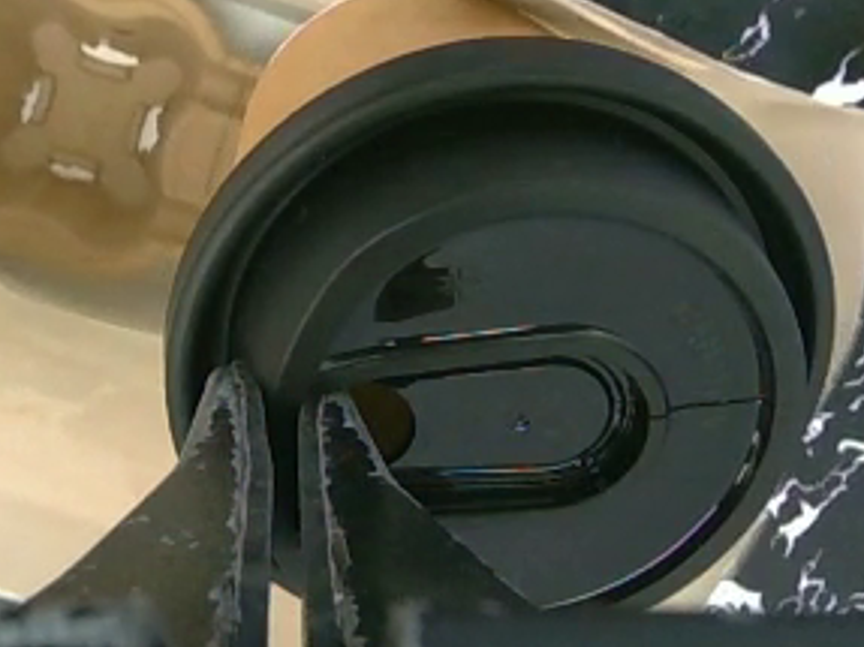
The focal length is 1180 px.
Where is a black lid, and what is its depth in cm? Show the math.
Position in the image: (525, 239)
Opposite edges: (239, 166), (801, 429)
Size in pixels = √((801 − 239)² + (429 − 166)²) = 620 px
Actual size ≈ 7.7 cm
Depth = focal length × actual size / size in pixels = 1180 × 7.7 / 620 = 14.7 cm
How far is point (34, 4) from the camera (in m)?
0.424
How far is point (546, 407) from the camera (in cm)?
14.8
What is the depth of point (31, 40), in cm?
42.8
